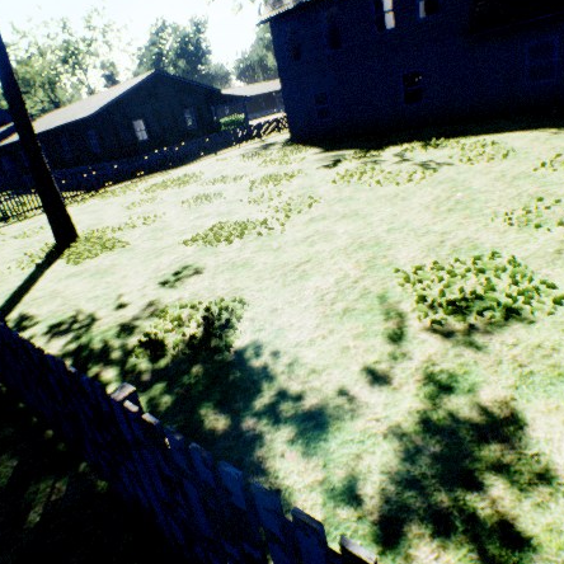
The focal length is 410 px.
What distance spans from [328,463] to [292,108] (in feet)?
76.3

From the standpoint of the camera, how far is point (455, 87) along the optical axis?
18.2 metres

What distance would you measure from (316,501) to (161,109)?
32.5 metres

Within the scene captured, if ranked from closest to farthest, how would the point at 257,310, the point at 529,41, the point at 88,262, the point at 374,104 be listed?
1. the point at 257,310
2. the point at 88,262
3. the point at 529,41
4. the point at 374,104

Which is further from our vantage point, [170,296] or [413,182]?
[413,182]

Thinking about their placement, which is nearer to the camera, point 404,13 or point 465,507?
point 465,507

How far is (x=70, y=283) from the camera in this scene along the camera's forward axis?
8.37 meters

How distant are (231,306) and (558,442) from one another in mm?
3988

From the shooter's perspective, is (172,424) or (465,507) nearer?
(465,507)

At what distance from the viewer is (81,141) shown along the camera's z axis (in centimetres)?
2991

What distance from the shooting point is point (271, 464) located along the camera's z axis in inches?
134

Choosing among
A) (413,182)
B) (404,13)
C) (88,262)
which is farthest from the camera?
(404,13)

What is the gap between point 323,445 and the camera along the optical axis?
3483mm

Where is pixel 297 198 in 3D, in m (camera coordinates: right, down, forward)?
(0.39, -2.35, 11.26)

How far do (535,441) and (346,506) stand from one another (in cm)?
145

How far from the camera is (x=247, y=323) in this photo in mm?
5498

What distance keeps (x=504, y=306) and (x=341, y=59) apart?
19.6 meters

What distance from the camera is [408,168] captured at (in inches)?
471

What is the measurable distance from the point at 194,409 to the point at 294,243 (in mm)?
4527

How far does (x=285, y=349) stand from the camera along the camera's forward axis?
4.79 metres

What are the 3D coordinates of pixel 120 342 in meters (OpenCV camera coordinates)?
(-2.31, 0.84, 5.65)

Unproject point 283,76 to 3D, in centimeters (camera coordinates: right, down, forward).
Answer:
(4, -1196, 2279)

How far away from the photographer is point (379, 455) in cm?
331
